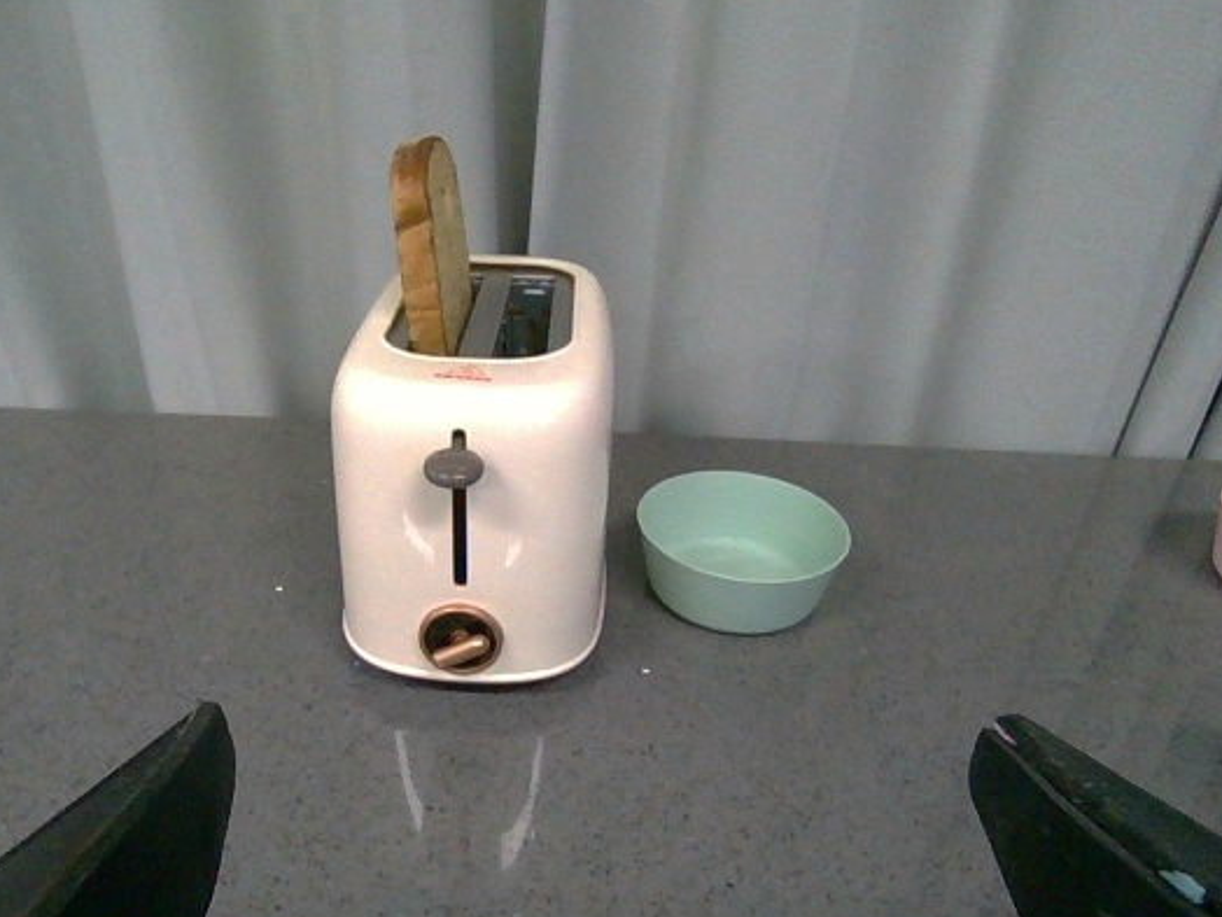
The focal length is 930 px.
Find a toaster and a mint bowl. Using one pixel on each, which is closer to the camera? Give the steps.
Toaster: pixel (469, 453), depth: about 37.7 cm
Mint bowl: pixel (742, 547), depth: about 58.3 cm
Depths: 37.7 < 58.3
Answer: toaster
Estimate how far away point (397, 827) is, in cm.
39.8
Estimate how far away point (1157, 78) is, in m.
0.575
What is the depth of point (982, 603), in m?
0.551
